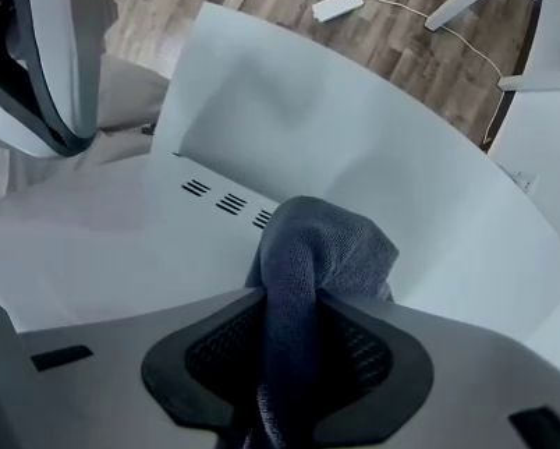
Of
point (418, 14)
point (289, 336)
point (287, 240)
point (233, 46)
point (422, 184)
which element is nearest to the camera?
point (289, 336)

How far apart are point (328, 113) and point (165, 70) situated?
1.110 m

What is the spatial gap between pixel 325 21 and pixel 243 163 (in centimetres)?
91.3

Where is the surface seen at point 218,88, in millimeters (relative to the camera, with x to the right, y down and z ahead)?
(-79, -163, 220)

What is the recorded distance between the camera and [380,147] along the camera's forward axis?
0.741 ft

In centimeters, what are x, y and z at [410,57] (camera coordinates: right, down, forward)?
(58.4, -72.0, 65.7)

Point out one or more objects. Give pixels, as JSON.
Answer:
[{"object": "white microwave", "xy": [123, 232]}]

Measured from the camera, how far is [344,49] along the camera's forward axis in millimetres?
693

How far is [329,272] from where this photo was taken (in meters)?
0.107

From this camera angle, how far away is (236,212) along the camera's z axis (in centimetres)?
20.9

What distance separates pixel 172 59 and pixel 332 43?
79.7 centimetres

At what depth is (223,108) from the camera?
23.0 cm

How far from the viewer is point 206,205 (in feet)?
0.644

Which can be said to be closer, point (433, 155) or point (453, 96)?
point (433, 155)

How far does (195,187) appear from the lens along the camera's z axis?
0.701 feet

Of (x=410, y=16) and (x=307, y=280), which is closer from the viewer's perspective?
(x=307, y=280)

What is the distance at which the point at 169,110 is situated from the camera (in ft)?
0.784

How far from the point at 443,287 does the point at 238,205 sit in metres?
0.355
